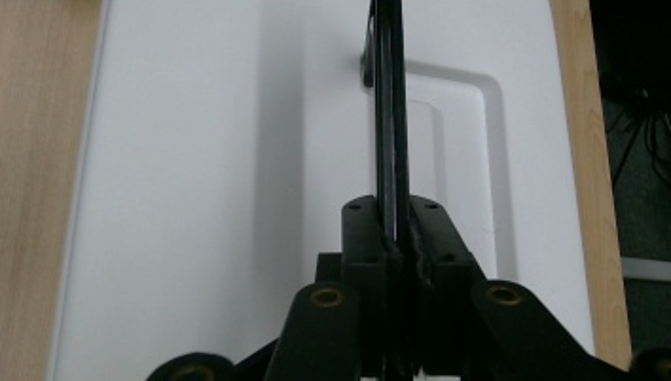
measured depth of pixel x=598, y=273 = 0.40 meters.
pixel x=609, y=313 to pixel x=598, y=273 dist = 0.04 meters.
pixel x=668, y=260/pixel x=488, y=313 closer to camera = Pixel x=488, y=313.
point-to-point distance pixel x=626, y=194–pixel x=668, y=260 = 0.28 meters.
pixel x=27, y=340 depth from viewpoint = 0.24 meters.
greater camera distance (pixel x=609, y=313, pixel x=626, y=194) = Pixel x=626, y=194.
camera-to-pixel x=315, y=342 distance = 0.06 meters.
